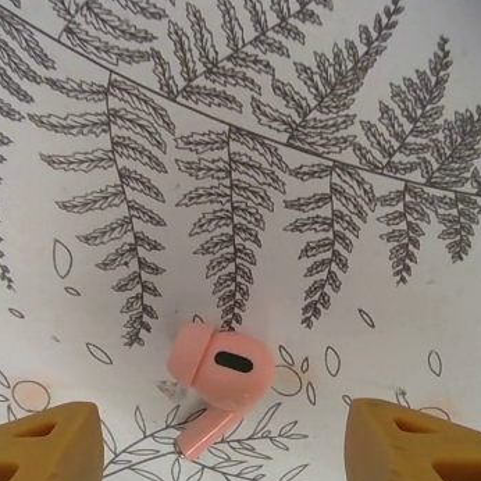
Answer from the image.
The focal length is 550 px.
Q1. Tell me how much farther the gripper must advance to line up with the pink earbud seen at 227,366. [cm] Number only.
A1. 2

